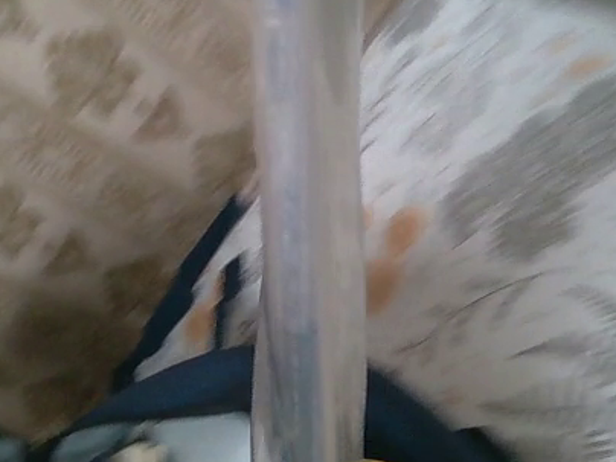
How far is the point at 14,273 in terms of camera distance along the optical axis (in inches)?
19.34

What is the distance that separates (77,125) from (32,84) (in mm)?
43

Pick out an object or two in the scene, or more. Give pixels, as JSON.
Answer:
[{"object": "pale strip", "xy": [304, 136]}]

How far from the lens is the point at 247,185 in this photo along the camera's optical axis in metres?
0.554

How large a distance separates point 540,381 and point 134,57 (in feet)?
1.194

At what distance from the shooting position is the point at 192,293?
0.527m

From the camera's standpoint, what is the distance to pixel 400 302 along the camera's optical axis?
0.367m

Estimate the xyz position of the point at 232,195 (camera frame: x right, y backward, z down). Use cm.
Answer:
(-6.9, -55.2, -3.2)

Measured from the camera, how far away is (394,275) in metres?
0.380

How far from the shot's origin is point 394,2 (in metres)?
0.525

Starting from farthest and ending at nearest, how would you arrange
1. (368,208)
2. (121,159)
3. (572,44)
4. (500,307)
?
(121,159) > (368,208) > (572,44) > (500,307)

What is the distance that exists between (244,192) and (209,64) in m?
0.118

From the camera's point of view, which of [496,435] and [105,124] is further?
[105,124]

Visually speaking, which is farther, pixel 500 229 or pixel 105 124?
pixel 105 124

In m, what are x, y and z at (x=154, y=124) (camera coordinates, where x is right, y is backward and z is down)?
(-0.125, -0.490, -0.086)

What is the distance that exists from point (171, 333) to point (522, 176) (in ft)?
1.068

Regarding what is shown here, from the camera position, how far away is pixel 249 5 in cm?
48.3

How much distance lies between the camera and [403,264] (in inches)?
14.89
